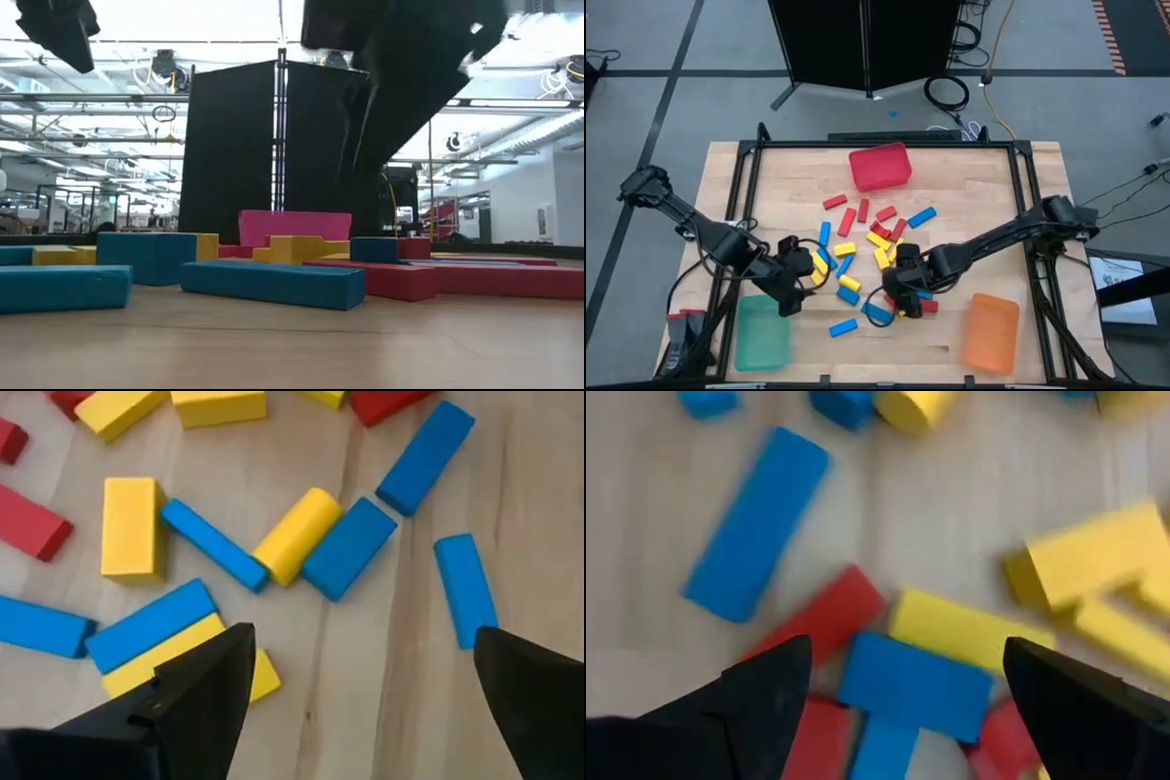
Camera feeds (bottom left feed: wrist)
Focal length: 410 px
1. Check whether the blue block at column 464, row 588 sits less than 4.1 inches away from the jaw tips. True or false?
false
